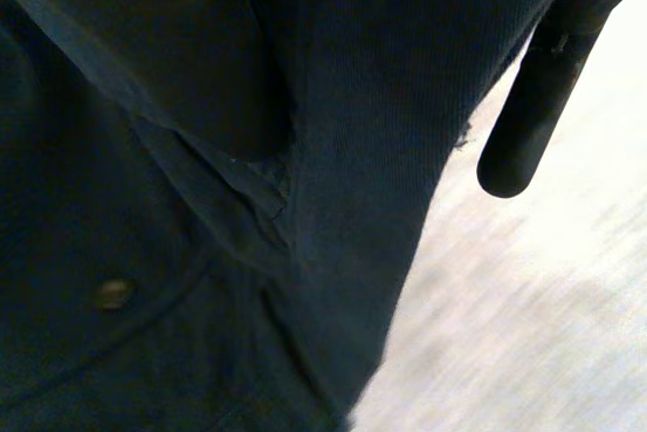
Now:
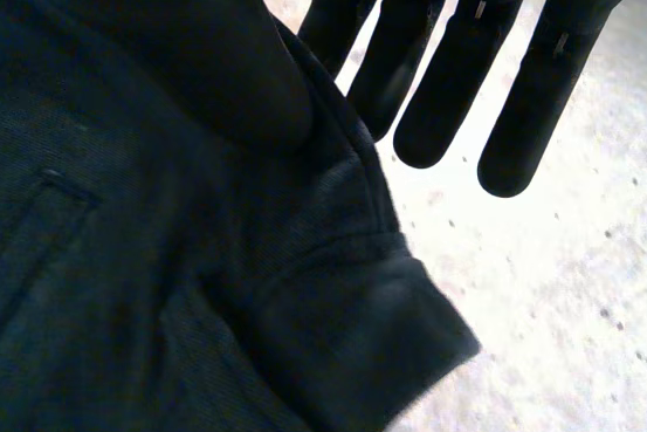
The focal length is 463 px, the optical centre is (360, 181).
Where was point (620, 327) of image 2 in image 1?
out of view
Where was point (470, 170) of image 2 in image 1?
out of view
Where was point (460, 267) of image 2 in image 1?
out of view
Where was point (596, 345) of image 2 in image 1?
out of view
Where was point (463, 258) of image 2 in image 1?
out of view
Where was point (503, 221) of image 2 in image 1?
out of view
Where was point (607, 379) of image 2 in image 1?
out of view
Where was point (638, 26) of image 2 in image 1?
out of view
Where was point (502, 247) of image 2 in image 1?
out of view
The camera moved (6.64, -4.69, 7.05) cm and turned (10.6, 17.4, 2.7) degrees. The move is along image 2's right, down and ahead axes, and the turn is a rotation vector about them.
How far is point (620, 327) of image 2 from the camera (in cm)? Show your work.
Match in image 1: out of view, so can't triangulate
Depth ≈ 56.8 cm
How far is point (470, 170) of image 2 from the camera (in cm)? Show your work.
Match in image 1: out of view, so can't triangulate
Depth ≈ 67.6 cm
